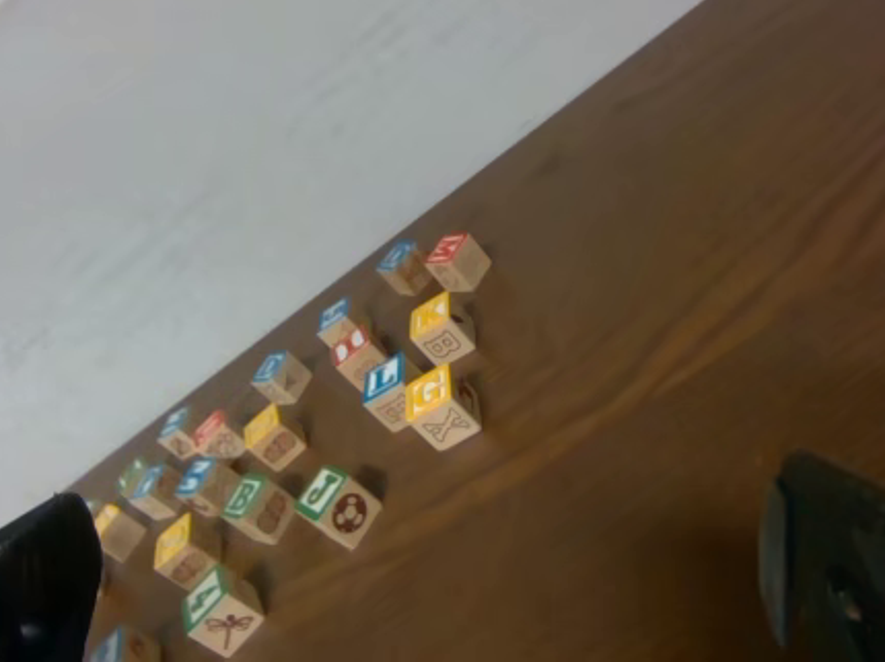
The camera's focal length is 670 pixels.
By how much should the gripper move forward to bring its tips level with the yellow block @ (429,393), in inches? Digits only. 9.2
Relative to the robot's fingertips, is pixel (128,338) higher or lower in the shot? higher
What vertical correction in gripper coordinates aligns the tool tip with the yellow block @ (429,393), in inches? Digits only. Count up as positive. -5.1
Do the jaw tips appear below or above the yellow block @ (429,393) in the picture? below
